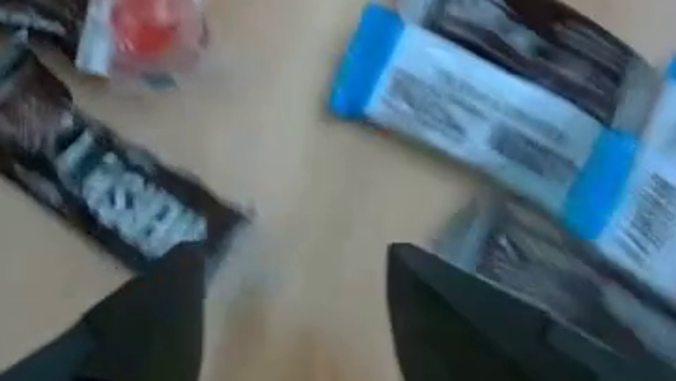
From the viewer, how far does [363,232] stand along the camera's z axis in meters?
0.174

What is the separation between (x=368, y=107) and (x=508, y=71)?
44 millimetres

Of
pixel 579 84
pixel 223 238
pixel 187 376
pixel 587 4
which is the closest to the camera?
pixel 187 376

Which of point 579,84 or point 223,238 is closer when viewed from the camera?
point 223,238

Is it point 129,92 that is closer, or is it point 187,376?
point 187,376

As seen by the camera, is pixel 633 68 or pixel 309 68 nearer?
pixel 309 68

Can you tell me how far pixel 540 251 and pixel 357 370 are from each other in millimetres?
61

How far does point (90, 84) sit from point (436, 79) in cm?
9.6

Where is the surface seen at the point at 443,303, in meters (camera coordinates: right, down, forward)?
(0.014, 0.015, 0.085)

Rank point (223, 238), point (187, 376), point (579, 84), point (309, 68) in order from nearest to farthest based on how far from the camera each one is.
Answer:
point (187, 376), point (223, 238), point (309, 68), point (579, 84)

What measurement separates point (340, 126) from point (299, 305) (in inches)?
2.07

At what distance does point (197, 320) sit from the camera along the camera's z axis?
0.092 meters

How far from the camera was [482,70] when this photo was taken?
179 millimetres

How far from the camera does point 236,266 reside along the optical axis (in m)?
0.159

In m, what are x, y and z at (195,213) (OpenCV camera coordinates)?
(-0.037, 0.006, 0.152)

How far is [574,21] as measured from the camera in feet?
0.654

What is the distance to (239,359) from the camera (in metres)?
0.155

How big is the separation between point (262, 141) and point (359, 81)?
0.107 ft

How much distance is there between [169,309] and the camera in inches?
2.95

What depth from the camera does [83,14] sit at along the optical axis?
0.147 metres

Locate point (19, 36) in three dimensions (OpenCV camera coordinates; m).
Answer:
(-0.079, -0.038, 0.139)

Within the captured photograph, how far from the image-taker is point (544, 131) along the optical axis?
18.4 cm

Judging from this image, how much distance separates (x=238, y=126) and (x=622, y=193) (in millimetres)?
118
